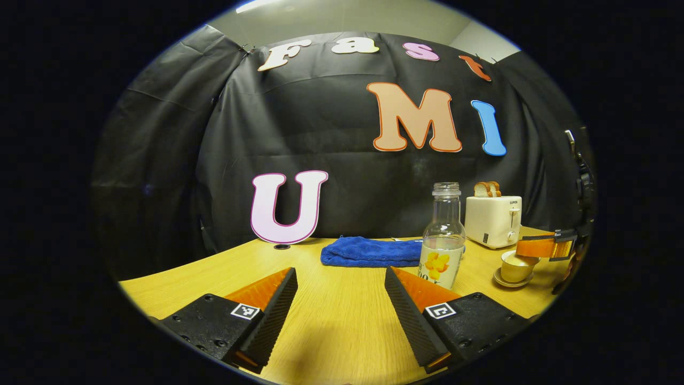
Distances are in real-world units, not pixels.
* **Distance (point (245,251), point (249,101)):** 0.710 m
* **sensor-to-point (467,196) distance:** 0.540 m
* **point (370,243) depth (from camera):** 0.456 m
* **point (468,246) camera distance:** 0.405 m
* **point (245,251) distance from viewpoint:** 0.441 m
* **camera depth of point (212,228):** 0.590 m
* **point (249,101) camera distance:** 0.589 m
